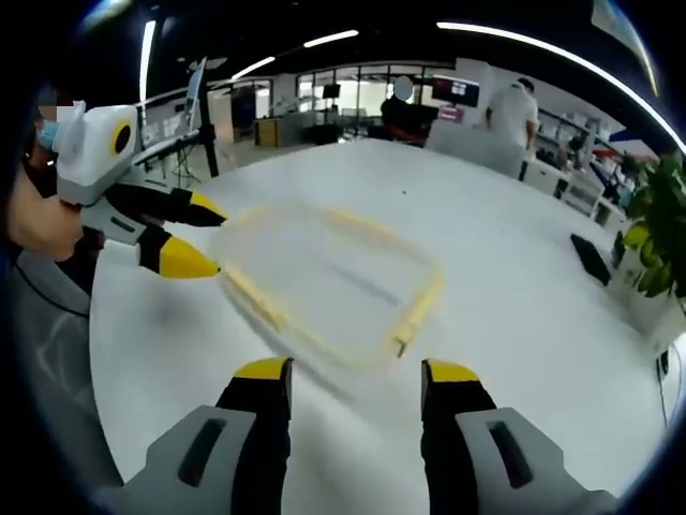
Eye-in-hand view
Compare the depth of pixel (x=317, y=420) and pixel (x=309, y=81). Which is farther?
pixel (x=309, y=81)

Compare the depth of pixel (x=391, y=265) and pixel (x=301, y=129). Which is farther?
pixel (x=301, y=129)

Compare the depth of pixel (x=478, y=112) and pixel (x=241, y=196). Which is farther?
pixel (x=478, y=112)

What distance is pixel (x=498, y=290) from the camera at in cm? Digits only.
22.4

